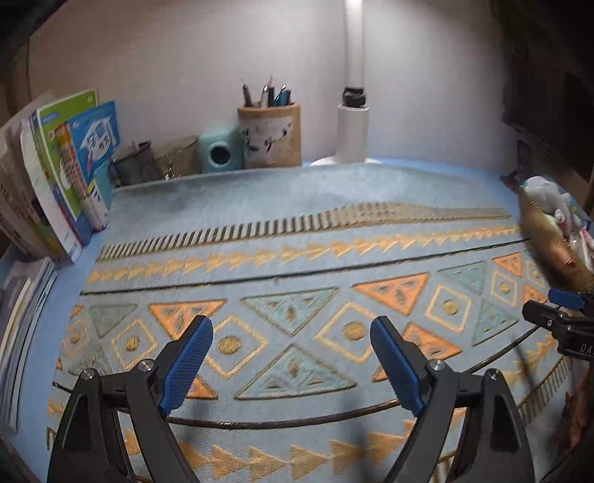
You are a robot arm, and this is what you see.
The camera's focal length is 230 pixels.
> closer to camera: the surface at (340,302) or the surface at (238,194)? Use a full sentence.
Of the surface at (340,302) and the surface at (238,194), the lower depth value goes to the surface at (340,302).
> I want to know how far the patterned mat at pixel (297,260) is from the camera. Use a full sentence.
The depth of the patterned mat at pixel (297,260) is 22.9 cm.
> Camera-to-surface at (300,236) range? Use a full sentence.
In this image, the depth of the surface at (300,236) is roughly 25.4 cm.
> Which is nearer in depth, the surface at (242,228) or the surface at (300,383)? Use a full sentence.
For the surface at (242,228) versus the surface at (300,383), closer to the camera is the surface at (300,383).
